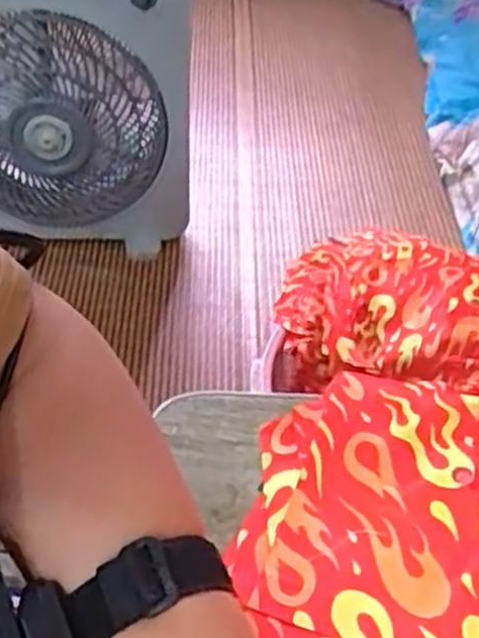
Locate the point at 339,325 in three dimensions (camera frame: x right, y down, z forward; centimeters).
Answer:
(8.9, 0.6, 70.8)

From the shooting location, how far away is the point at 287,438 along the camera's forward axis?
421 millimetres

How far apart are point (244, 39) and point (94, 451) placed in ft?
4.10

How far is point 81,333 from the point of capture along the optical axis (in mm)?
326

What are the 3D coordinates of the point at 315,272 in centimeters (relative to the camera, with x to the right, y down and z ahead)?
(7.5, -4.6, 77.9)

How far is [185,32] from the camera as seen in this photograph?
83.6 cm

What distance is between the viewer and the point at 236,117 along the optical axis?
49.99 inches

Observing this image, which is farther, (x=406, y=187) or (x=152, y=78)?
(x=406, y=187)

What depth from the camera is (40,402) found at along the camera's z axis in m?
0.30

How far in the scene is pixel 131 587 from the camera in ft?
0.89

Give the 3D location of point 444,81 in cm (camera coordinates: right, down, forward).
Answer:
(34.9, -40.6, 135.5)

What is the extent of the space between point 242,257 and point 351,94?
1.346ft

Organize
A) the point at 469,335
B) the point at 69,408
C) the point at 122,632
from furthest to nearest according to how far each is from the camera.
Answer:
the point at 469,335 > the point at 69,408 > the point at 122,632

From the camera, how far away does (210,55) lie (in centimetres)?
136.6

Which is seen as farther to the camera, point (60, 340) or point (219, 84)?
point (219, 84)

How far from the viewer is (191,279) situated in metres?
1.05

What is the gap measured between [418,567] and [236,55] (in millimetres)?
1198

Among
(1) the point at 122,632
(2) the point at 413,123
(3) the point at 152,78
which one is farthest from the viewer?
(2) the point at 413,123

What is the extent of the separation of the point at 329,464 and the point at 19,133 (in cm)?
64.4

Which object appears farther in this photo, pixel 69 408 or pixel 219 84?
pixel 219 84

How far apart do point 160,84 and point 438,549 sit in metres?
0.66

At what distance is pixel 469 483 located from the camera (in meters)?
0.36

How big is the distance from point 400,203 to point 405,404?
81.0 cm
